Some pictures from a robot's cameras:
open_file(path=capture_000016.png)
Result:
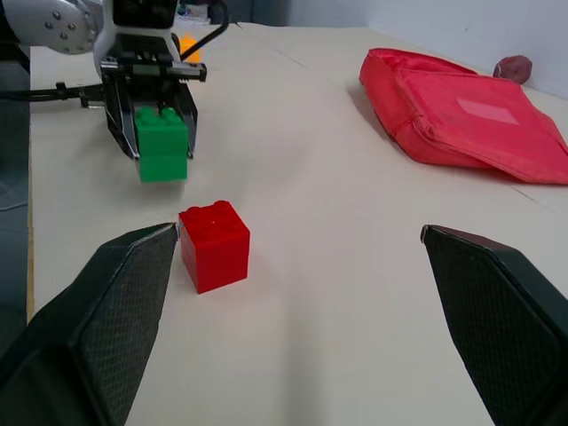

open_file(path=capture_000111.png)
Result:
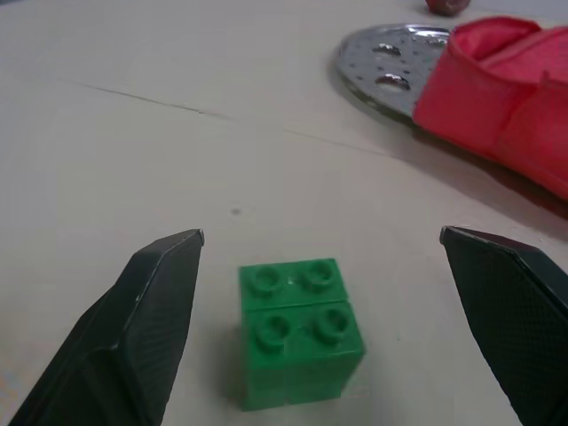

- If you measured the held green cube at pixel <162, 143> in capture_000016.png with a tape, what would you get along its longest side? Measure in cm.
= 5
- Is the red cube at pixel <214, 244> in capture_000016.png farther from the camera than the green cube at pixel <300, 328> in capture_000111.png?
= Yes
